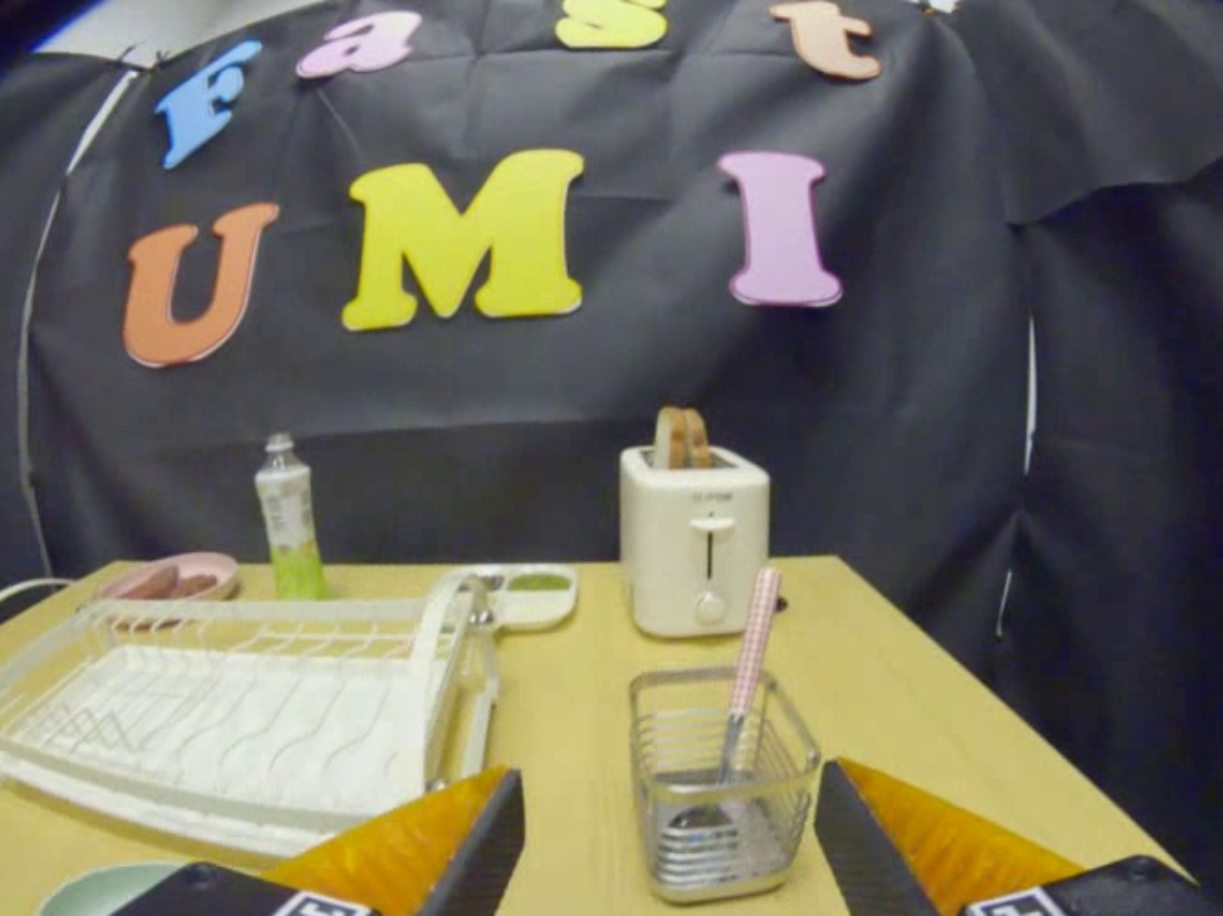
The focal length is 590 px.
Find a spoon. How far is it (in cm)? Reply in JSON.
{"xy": [746, 674], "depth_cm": 28.1}
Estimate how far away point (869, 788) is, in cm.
12.2
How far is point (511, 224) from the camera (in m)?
0.683
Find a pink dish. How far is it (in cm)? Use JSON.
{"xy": [171, 579], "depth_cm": 57.6}
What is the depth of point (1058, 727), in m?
0.755
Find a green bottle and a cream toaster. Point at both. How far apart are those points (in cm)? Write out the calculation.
Green bottle: at (285, 520), depth ≈ 52.5 cm
Cream toaster: at (691, 536), depth ≈ 50.8 cm
Gap across the image ≈ 42.3 cm
Depth gap = 52.5 - 50.8 = 1.7 cm
Straight-line distance = √(gap across the image² + depth gap²) = √(42.3² + 1.7²) = 42.3 cm
